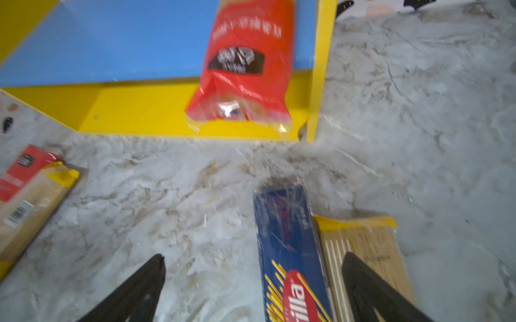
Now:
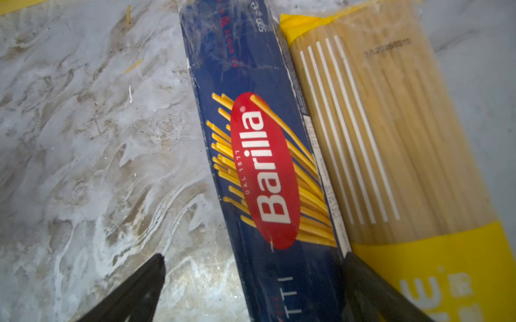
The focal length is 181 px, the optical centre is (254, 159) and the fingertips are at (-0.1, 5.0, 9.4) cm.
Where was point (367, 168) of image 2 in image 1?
out of view
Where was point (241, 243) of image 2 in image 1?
out of view
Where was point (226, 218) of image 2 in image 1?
out of view
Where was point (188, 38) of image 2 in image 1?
[259, 214]
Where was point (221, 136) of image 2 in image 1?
[275, 292]
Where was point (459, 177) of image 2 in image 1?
out of view
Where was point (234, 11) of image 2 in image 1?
[289, 210]
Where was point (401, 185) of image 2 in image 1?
out of view
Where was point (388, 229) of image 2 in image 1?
out of view
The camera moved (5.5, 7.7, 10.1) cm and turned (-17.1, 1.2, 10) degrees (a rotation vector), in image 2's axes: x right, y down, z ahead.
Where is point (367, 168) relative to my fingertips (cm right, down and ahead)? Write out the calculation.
Match in image 1: out of view, so can't triangulate
Estimated depth ≈ 9.9 cm
Right of the camera = (x - centre x) × depth / focal length = (367 - 254) × 9.9 / 181 = 6.2 cm
Down from the camera = (y - centre y) × depth / focal length = (168 - 159) × 9.9 / 181 = 0.5 cm
From the fingertips = (right, down, depth) - fingertips = (6.2, 0.5, 9.9) - (-0.1, 5.0, 9.4) = (6.3, -4.5, 0.5) cm
Between the fingers? no
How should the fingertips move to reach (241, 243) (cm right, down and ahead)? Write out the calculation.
Match in image 1: out of view, so can't triangulate
Estimated depth ≈ 10.3 cm
Right of the camera ≈ -0.7 cm
Down from the camera ≈ 4.5 cm
From the fingertips = (right, down, depth) - fingertips = (-0.7, 4.5, 10.3) - (-0.1, 5.0, 9.4) = (-0.6, -0.5, 0.9) cm
Between the fingers? maybe
